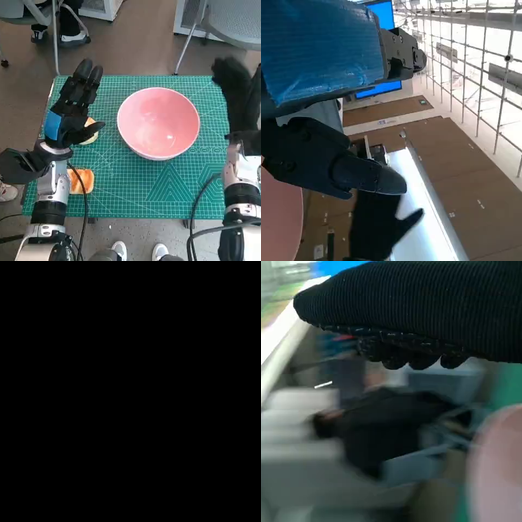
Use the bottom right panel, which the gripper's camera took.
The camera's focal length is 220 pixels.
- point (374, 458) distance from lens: 89.9 centimetres
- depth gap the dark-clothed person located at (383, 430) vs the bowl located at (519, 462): 69.0 centimetres
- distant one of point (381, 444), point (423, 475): Point (423, 475)
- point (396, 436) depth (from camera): 90.4 centimetres
